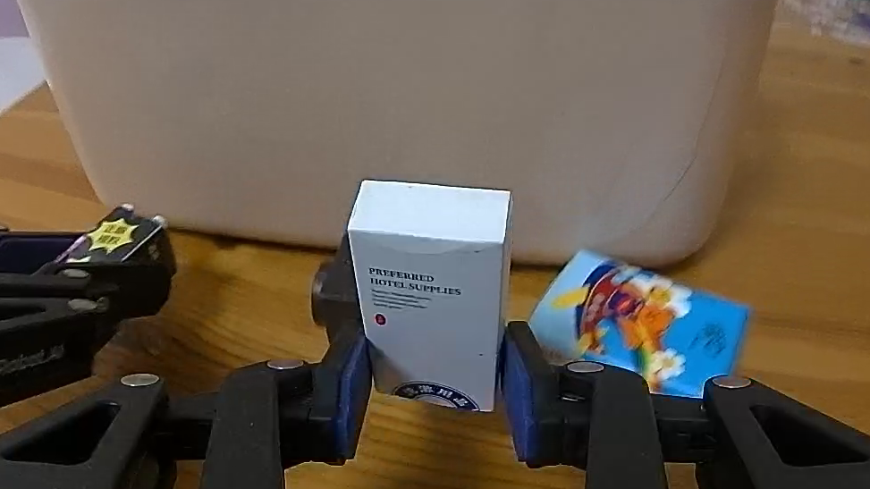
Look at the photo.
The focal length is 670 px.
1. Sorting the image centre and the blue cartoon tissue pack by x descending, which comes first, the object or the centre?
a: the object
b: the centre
a
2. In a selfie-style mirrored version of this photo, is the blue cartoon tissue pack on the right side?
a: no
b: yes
a
